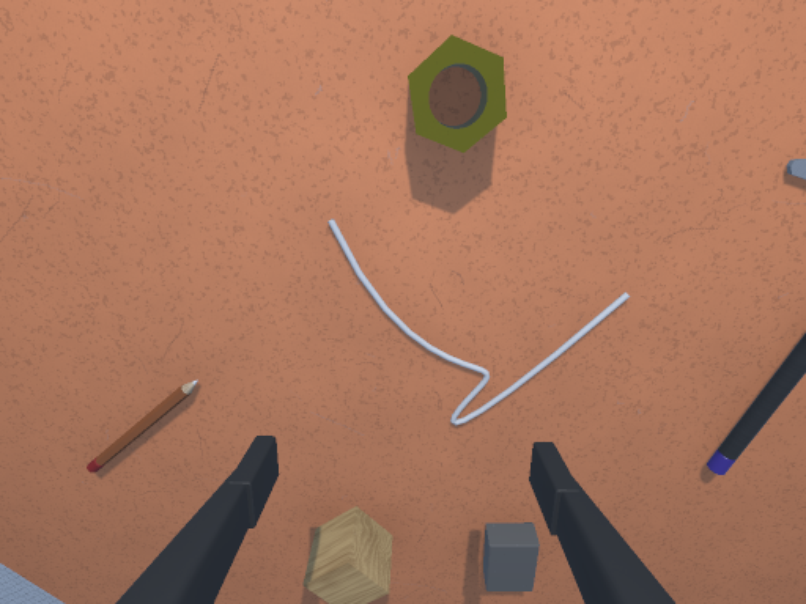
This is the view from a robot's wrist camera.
For the block at (510, 556) versus the block at (350, 560), the item nearer the tool tip is the block at (350, 560).
The fingertips would draw even with the pen at (761, 409) after a forward move of 3.6 inches.
To point straight at the nut, the robot's hand shifts in its camera picture up.
The forward distance from the fingertips along the gripper's pointing direction to the nut is 1.9 inches.
In the camera picture, the jaws need to travel toward the spot at pixel (262, 132) by going up.
Relative to the gripper, the pen at (761, 409) is on the right.
To grasp the spot at pixel (262, 132), the jaws have to slide left.
